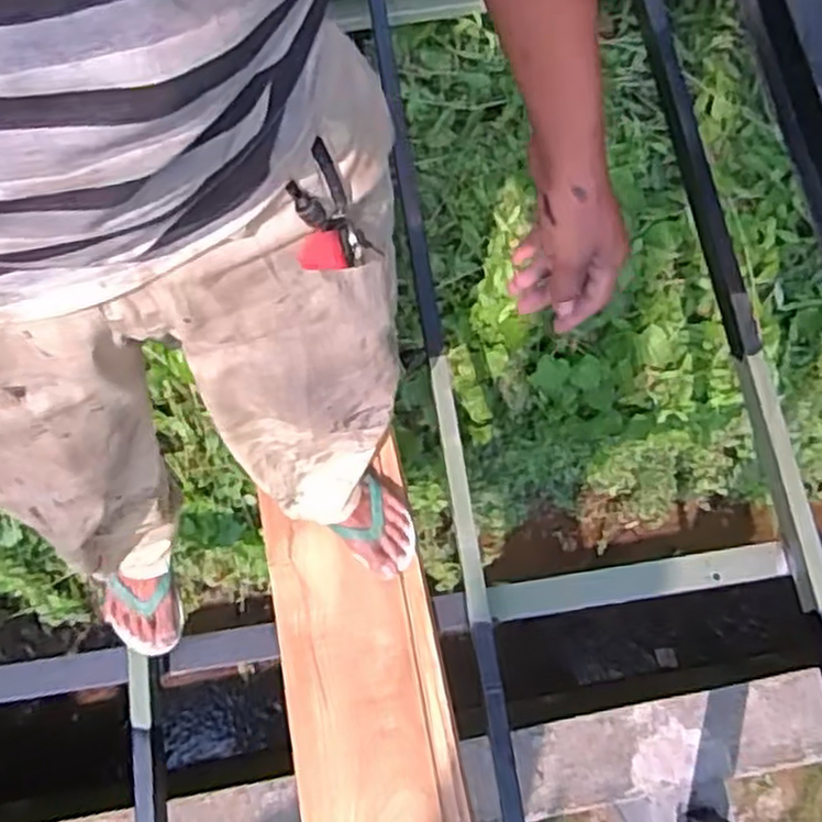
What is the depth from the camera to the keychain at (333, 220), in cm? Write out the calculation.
Edges: (319, 137), (380, 253)
Physical span across the view: about 9.0 cm
Apparent span = sqrt((380 - 319)^2 + (253 - 137)^2) = 131 px
Focal length: about 840 px
Distance = focal length * physical span / apparent span = 840 * 9.0 / 131 = 57.7 cm
